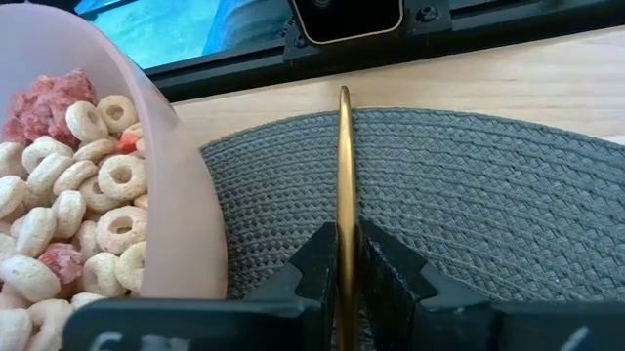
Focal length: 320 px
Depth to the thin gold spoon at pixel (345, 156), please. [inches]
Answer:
around 4.9 in
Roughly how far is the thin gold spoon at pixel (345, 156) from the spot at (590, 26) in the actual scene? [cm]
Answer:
around 11.7 cm
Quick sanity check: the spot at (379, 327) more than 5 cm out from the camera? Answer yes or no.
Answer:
yes
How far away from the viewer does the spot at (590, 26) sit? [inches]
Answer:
around 5.2 in
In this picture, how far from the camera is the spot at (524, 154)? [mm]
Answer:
around 109 mm
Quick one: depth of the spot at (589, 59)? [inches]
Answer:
around 4.9 in
